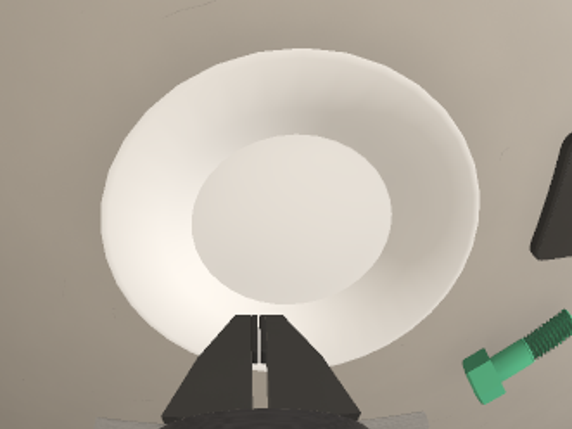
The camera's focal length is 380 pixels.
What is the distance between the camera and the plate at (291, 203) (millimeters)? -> Approx. 150 mm
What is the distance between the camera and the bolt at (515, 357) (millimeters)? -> Approx. 203 mm
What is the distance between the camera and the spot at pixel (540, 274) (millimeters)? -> Approx. 193 mm
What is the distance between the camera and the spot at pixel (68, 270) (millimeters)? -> Approx. 166 mm
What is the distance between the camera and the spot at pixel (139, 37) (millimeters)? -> Approx. 115 mm
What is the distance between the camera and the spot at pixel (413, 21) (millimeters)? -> Approx. 120 mm
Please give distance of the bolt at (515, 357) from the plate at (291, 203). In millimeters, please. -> Approx. 182 mm
